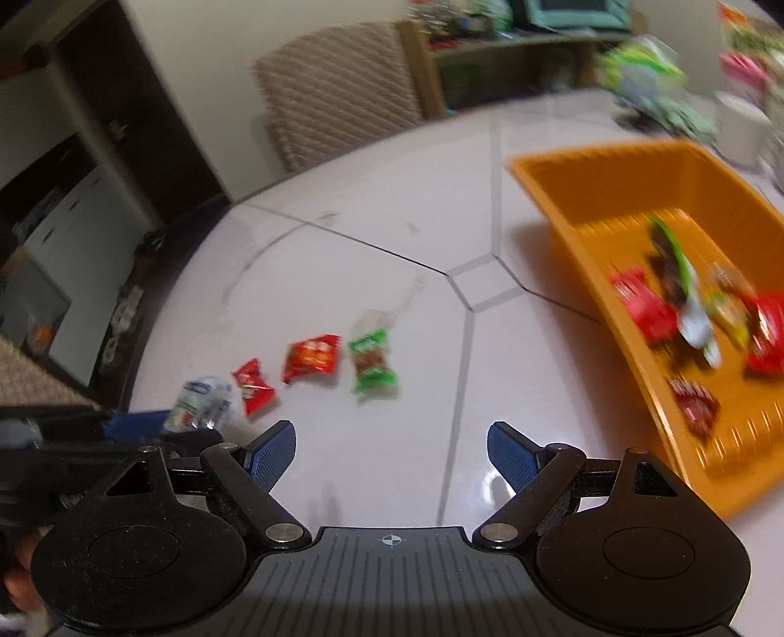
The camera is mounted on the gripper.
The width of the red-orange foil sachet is 0.025 m.
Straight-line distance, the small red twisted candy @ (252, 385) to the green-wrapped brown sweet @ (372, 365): 0.092 m.
